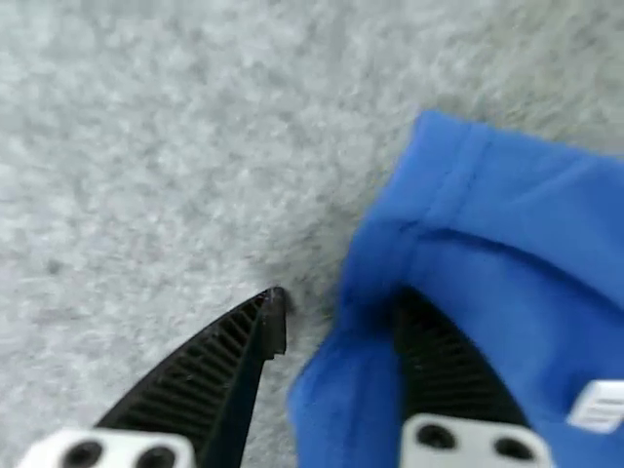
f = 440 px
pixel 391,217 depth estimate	11.3 centimetres.
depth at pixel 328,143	10.8 centimetres.
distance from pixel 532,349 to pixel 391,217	5.6 centimetres.
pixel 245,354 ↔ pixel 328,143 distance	5.3 centimetres.
